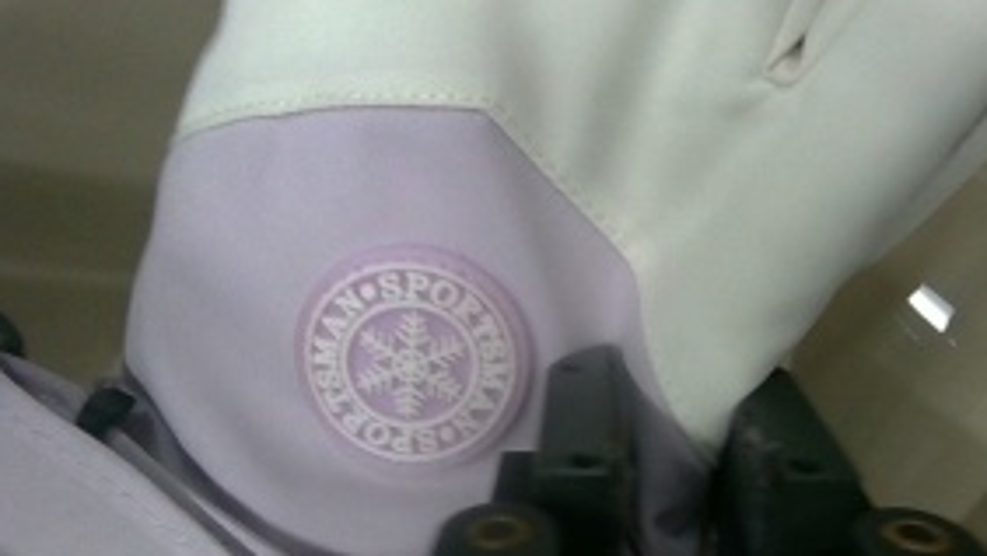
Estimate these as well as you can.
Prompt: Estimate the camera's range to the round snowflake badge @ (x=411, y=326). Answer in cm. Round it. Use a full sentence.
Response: From the viewpoint of this photo, the round snowflake badge @ (x=411, y=326) is 8 centimetres away.

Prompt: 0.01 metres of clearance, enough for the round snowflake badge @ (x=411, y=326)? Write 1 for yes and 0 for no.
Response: 0

